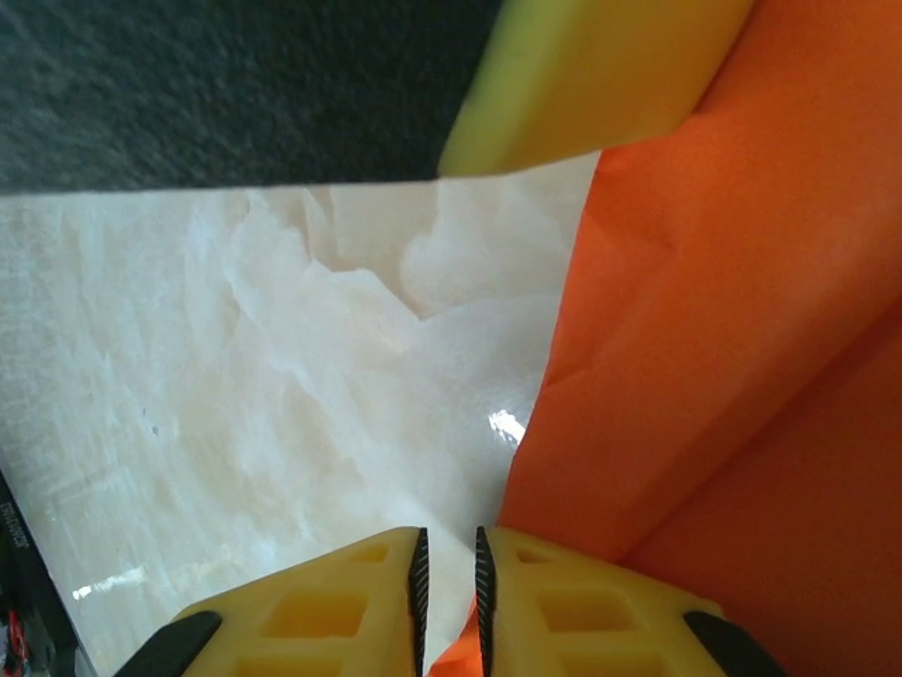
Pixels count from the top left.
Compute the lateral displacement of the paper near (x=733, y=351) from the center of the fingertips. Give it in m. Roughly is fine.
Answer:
My estimate is 0.03 m to the right.
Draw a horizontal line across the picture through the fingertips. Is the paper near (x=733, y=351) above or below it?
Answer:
In the picture, the paper near (x=733, y=351) is above the fingertips.
